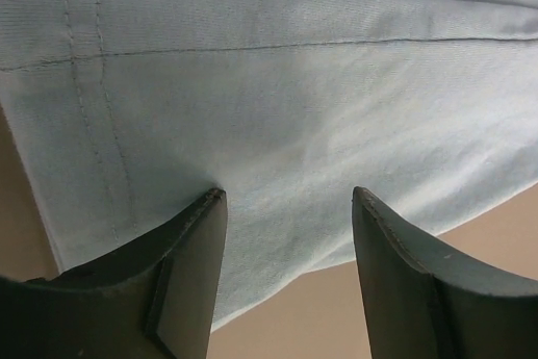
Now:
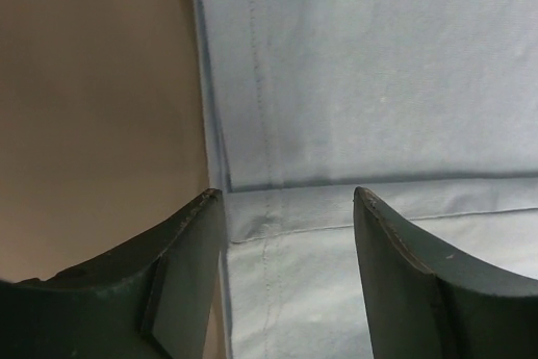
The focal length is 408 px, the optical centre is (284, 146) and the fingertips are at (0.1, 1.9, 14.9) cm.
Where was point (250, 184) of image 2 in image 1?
out of view
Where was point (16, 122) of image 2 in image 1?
out of view
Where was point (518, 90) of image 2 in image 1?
out of view
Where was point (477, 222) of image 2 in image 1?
[408, 53]
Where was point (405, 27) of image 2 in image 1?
out of view
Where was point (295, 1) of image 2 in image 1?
out of view
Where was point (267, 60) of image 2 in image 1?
out of view
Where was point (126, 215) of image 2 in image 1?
out of view
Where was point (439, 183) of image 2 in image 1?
out of view
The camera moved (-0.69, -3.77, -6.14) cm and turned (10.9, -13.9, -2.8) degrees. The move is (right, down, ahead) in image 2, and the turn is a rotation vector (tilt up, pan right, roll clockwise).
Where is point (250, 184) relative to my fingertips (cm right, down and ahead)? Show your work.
In image 1: out of view, so can't triangulate
Depth: about 16.7 cm
Right of the camera = (x - centre x) * depth / focal length = (250 - 284) * 16.7 / 408 = -1.4 cm
Down from the camera = (y - centre y) * depth / focal length = (184 - 146) * 16.7 / 408 = 1.6 cm
Offset = (right, down, depth) - fingertips = (-1.4, 1.6, 16.7) - (0.1, 1.9, 14.9) = (-1.5, -0.3, 1.8) cm
If I closed now, would that point be between the fingertips? maybe
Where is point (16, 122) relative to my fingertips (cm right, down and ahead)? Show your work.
In image 1: out of view, so can't triangulate
Depth: about 13.7 cm
Right of the camera = (x - centre x) * depth / focal length = (16 - 284) * 13.7 / 408 = -9.0 cm
Down from the camera = (y - centre y) * depth / focal length = (122 - 146) * 13.7 / 408 = -0.8 cm
Offset = (right, down, depth) - fingertips = (-9.0, -0.8, 13.7) - (0.1, 1.9, 14.9) = (-9.1, -2.7, -1.2) cm
If I closed now, would that point be between the fingertips? no
